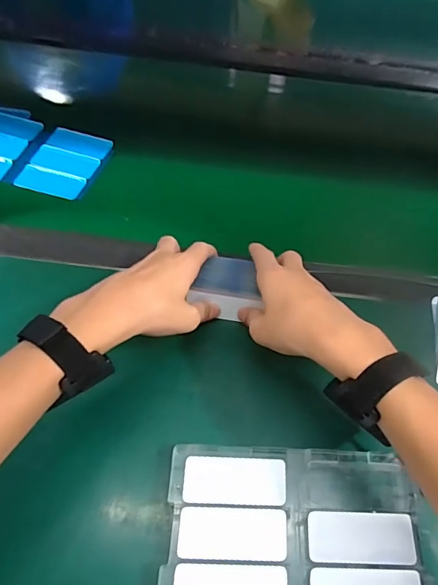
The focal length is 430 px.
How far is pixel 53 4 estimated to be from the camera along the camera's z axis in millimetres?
1240

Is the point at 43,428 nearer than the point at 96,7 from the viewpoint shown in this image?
Yes

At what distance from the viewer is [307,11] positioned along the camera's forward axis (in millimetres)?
1536

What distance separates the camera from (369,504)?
0.331 meters

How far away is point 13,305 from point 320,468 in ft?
1.324

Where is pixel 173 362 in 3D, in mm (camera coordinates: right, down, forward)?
(-42, 68, 408)

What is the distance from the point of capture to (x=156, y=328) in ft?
1.155

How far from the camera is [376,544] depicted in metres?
0.302

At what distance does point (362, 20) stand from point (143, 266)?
1.612 meters

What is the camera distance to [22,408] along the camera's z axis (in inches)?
10.98

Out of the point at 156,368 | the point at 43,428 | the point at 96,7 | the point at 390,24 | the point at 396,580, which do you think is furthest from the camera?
the point at 390,24

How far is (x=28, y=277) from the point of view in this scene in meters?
0.554

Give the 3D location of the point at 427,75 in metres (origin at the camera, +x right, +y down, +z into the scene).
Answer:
(0.342, -0.349, 0.724)

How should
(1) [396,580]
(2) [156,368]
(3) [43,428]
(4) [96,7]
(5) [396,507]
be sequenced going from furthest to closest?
(4) [96,7]
(2) [156,368]
(3) [43,428]
(5) [396,507]
(1) [396,580]

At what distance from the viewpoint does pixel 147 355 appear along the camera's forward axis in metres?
0.407

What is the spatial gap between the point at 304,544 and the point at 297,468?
56 millimetres

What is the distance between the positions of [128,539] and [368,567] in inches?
7.19

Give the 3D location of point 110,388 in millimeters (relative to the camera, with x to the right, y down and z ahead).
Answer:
(-97, 88, 389)

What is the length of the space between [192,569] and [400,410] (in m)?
0.188

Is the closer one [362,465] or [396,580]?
[396,580]

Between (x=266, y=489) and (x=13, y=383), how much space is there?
200 mm

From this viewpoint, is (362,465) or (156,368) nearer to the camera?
(362,465)

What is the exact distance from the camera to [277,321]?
339 millimetres
